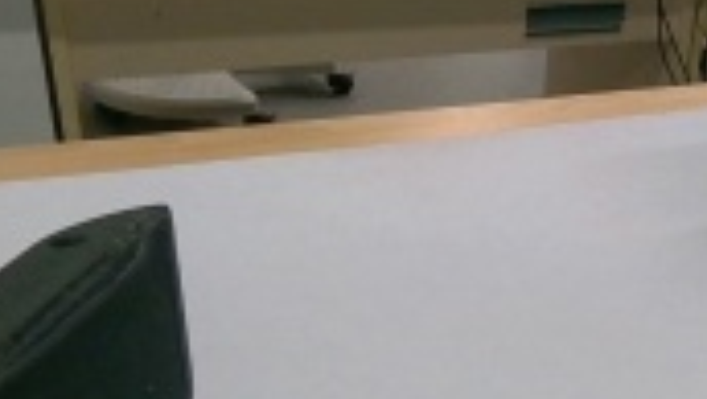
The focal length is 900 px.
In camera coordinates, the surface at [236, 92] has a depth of 207.9 centimetres.
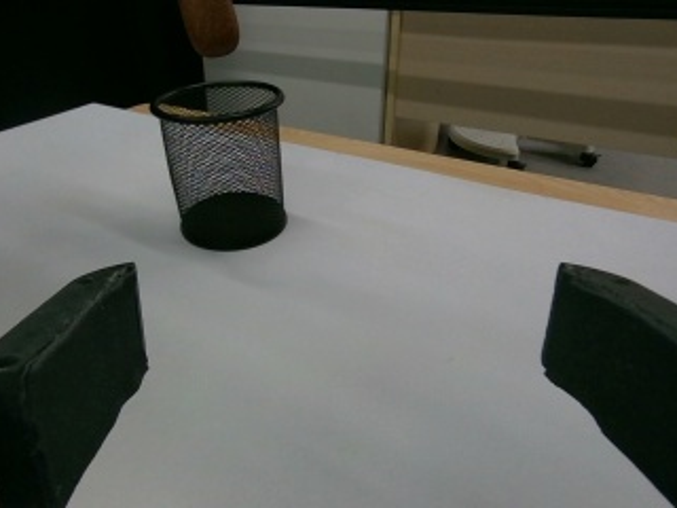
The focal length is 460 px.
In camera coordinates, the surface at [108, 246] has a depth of 32.8 centimetres.
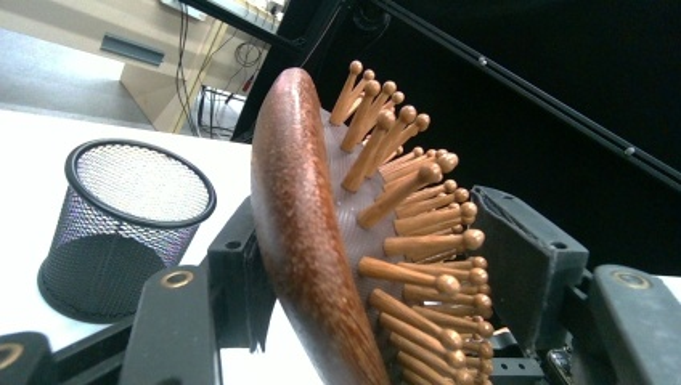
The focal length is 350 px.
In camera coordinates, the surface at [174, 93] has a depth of 158.4 centimetres.
